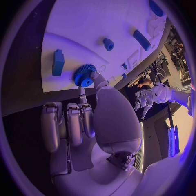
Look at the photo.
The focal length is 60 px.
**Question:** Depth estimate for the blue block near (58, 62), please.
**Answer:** 5.1 centimeters

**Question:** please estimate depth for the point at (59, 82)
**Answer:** 11.0 centimeters

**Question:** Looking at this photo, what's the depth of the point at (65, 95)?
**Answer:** 17.2 centimeters

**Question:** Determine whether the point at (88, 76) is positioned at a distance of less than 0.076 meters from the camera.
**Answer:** no

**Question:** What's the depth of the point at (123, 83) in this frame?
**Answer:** 46.5 centimeters

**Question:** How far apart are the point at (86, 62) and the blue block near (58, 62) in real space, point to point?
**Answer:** 6.5 centimeters

